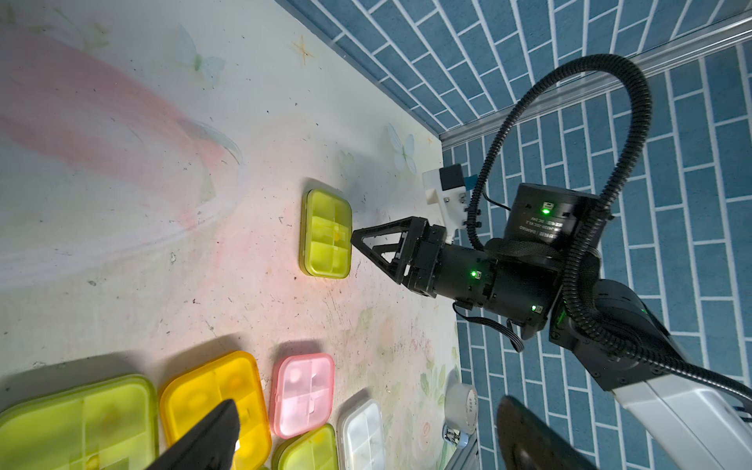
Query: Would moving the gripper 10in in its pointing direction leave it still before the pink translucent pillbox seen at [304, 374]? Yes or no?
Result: no
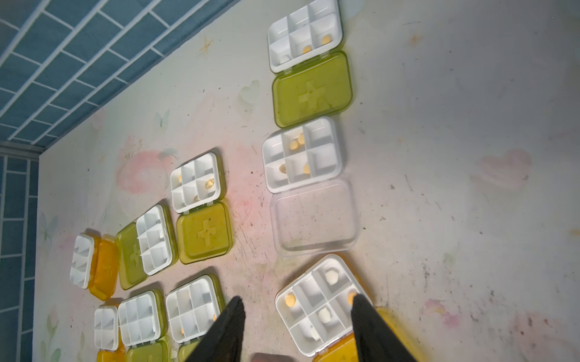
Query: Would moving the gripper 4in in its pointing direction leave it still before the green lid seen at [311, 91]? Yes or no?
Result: yes
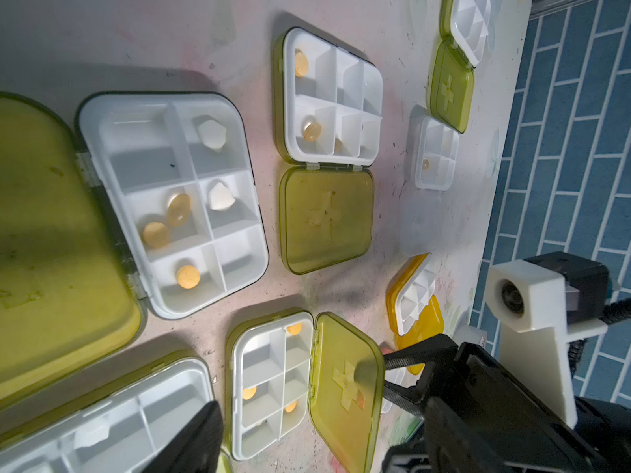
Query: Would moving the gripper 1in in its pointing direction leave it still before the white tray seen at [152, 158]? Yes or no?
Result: yes
